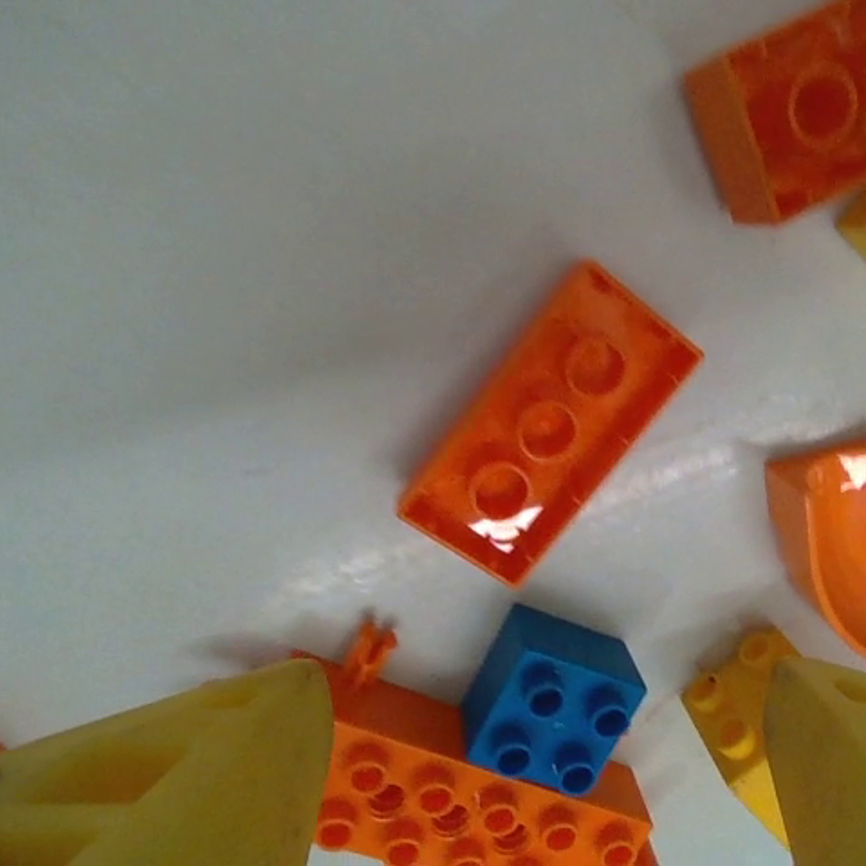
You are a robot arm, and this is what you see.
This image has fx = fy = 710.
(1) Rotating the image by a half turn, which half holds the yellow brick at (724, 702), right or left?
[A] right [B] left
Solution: [B] left
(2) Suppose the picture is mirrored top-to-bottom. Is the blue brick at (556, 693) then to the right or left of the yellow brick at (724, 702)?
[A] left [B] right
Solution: [A] left
